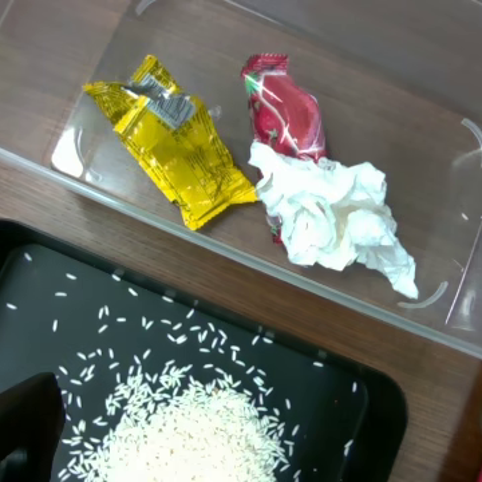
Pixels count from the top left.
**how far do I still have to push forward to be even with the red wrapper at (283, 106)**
19.9 cm

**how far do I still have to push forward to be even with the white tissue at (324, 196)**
15.9 cm

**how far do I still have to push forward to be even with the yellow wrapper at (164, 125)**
16.5 cm

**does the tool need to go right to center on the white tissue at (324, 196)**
yep

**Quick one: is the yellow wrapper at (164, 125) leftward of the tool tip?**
yep

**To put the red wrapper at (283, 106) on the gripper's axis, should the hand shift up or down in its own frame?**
up

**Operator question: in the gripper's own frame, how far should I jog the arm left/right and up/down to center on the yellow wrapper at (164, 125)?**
6.0 cm left; 2.6 cm up

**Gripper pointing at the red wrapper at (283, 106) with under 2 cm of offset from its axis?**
nope

